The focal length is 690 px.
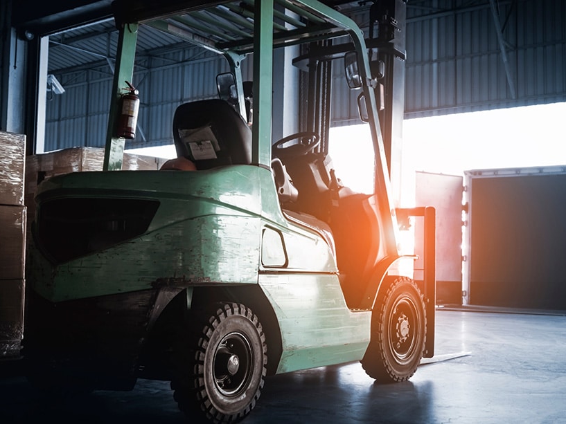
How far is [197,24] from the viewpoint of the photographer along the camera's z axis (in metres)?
4.35

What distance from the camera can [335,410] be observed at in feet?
12.2

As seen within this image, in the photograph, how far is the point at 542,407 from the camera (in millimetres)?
3868

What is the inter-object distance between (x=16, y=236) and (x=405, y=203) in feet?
32.9

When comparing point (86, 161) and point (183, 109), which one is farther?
point (86, 161)

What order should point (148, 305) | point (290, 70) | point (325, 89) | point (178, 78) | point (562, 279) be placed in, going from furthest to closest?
point (178, 78) → point (562, 279) → point (290, 70) → point (325, 89) → point (148, 305)

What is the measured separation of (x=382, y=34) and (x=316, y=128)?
2.94 ft

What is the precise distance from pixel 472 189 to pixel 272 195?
10281 millimetres

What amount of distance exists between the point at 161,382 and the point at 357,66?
245 cm

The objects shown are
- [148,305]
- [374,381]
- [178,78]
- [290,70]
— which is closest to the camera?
[148,305]

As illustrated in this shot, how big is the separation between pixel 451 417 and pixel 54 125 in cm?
2593

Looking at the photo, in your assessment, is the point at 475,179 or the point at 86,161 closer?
the point at 86,161

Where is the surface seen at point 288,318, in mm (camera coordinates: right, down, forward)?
(28, 544, 3535)

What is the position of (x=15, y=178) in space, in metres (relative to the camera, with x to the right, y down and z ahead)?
(-1.72, -0.21, 4.46)

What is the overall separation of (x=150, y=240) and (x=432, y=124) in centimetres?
1603

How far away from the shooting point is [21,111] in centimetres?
1015

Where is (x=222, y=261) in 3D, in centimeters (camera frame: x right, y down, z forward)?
(-28, 22, 314)

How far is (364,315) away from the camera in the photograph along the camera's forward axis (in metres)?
4.25

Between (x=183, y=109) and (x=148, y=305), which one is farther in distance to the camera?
(x=183, y=109)

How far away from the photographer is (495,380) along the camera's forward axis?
4.76 m

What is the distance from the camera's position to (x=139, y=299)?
3073 mm

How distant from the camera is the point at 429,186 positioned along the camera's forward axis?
510 inches

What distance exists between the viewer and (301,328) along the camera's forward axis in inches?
143
